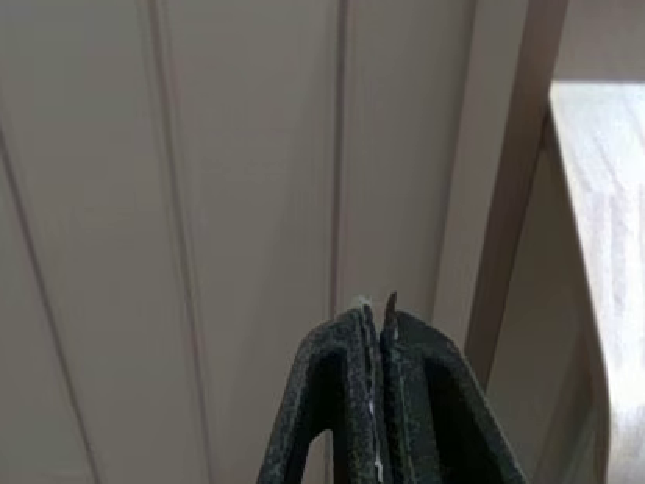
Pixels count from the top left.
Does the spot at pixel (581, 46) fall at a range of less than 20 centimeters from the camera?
No.
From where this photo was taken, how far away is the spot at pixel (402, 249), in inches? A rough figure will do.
The depth is 31 inches.
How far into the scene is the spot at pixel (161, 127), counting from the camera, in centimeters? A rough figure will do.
Roughly 71 centimeters from the viewpoint.
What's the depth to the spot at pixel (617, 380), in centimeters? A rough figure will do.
That's 37 centimeters.
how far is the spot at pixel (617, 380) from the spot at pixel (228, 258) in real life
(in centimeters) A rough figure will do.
47 centimeters or so.
